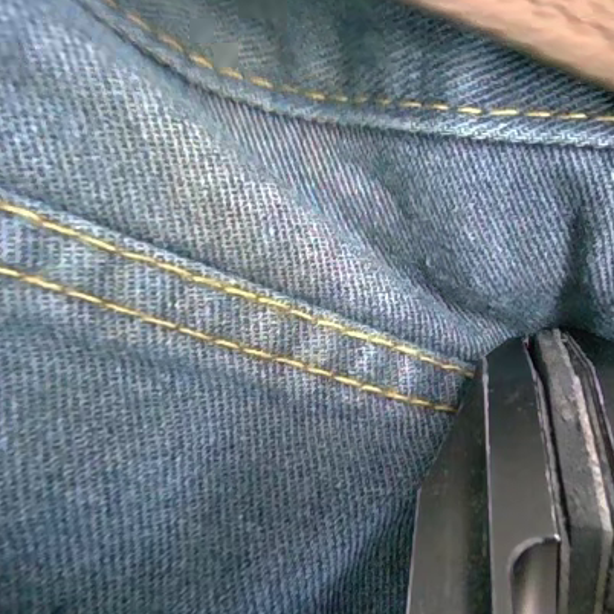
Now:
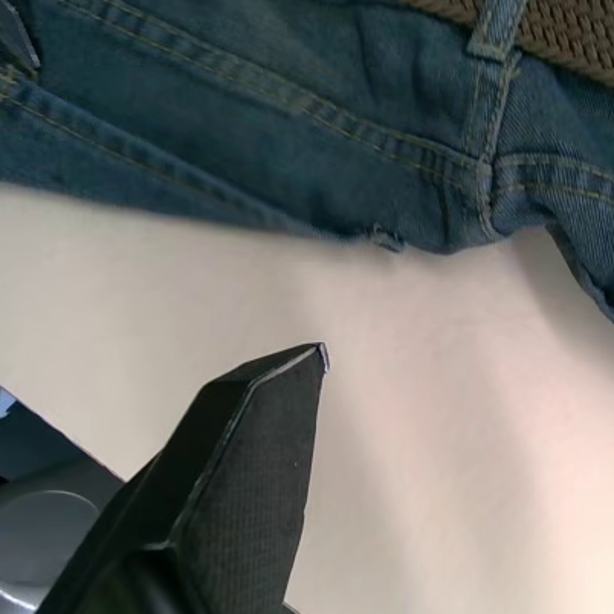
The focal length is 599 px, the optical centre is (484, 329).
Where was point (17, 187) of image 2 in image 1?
out of view
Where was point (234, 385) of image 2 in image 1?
on the gripper
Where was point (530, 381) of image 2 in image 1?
out of view
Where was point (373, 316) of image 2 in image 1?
out of view
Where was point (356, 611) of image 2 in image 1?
out of view
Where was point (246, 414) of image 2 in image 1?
on the gripper
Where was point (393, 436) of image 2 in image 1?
out of view
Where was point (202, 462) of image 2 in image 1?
on the gripper
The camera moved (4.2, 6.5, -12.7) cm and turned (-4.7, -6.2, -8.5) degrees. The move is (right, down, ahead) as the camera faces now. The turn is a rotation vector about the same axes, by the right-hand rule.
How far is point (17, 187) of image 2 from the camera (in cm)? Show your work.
In image 1: out of view, so can't triangulate
Depth ~ 20.5 cm
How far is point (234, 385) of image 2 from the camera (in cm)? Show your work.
In image 1: it moves with the camera, so can't triangulate
Depth ~ 7.4 cm
